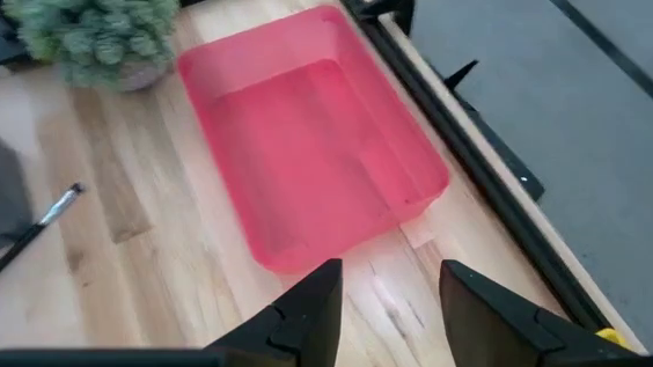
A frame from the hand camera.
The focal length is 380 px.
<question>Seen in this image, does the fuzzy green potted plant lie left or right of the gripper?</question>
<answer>Left.</answer>
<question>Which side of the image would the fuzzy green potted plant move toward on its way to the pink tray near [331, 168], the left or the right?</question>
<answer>Right.</answer>
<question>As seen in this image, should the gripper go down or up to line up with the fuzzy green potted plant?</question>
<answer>Up.</answer>
